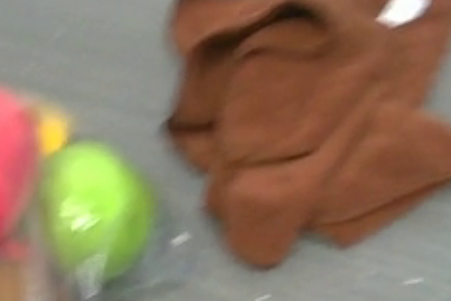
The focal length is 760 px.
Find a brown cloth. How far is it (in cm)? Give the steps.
Pixel: (299, 116)
Edge pixels: (169, 137), (425, 101)
Apparent size = sqrt((425 - 169)**2 + (137 - 101)**2) = 259 px
Real size ~ 16.3 cm
Depth = focal length * real size / apparent size = 760 * 16.3 / 259 = 47.8 cm
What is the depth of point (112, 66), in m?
0.531
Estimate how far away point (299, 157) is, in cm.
43.3
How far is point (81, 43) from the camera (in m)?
0.543
